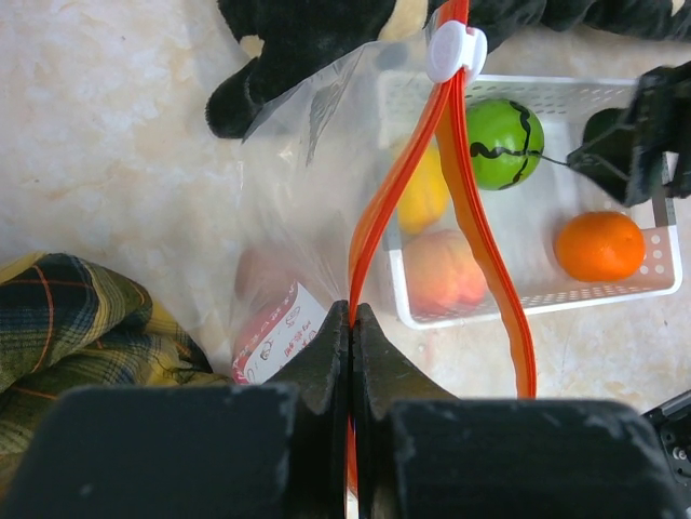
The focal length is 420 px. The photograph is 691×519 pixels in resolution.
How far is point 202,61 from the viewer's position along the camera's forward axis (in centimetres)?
38.3

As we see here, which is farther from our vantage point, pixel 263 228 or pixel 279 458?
pixel 263 228

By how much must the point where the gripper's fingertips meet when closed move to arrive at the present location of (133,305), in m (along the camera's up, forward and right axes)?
(-0.010, 0.122, -0.142)

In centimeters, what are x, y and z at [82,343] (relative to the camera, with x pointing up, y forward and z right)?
(-4.6, 23.3, -15.0)

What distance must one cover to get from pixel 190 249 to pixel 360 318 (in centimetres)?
28.3

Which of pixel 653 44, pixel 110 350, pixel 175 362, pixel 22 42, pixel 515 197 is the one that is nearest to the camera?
pixel 110 350

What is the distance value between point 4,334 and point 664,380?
0.616 meters

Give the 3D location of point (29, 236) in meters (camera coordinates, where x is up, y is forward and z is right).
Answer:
(0.019, 0.338, -0.260)

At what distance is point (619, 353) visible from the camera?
0.478 metres

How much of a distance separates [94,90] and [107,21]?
0.210 feet

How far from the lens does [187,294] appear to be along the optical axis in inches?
14.37

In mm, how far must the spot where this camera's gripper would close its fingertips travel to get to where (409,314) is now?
185

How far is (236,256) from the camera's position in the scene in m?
0.378

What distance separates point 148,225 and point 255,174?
0.102 metres

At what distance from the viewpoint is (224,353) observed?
1.212 feet

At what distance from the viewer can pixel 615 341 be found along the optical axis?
0.478m

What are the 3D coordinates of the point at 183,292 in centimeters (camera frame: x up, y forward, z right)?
(-2.8, 36.4, -14.5)

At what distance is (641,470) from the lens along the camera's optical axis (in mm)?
30

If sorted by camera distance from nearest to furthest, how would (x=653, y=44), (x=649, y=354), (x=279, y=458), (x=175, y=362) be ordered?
(x=279, y=458) < (x=175, y=362) < (x=649, y=354) < (x=653, y=44)

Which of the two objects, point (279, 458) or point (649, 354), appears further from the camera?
point (649, 354)

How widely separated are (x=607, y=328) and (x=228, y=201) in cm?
43.4

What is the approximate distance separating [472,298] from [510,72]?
0.279 metres

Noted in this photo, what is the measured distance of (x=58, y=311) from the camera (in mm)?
207

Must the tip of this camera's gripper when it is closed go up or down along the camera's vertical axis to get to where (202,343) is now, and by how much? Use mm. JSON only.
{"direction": "down", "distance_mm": 53}

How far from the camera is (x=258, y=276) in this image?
1.246 feet

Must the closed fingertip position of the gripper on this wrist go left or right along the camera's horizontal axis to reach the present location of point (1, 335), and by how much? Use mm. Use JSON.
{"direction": "left", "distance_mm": 153}
